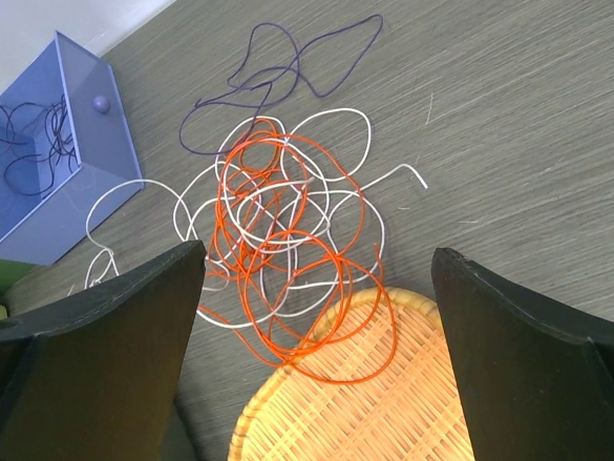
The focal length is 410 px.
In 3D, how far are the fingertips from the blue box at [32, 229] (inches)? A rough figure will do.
16

